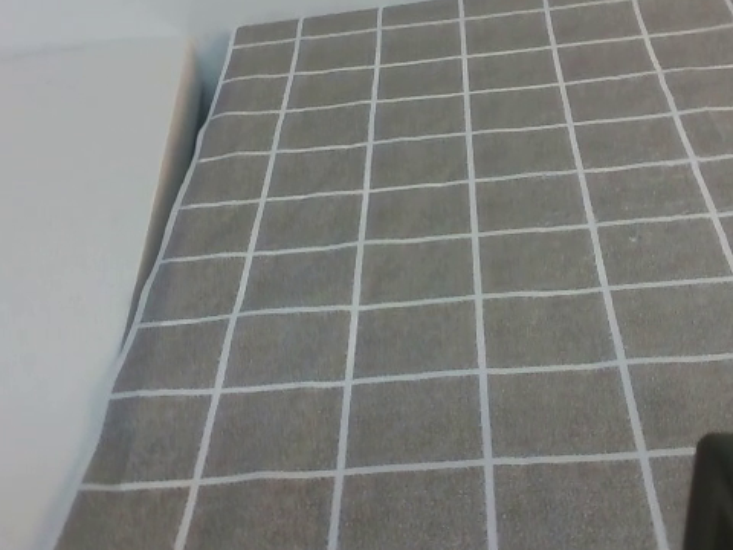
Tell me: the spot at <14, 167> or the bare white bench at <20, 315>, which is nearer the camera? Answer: the bare white bench at <20, 315>
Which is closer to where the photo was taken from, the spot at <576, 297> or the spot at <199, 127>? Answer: the spot at <576, 297>
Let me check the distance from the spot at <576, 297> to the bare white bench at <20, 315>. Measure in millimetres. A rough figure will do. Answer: 245 mm
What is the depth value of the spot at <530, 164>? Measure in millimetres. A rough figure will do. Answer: 449 mm
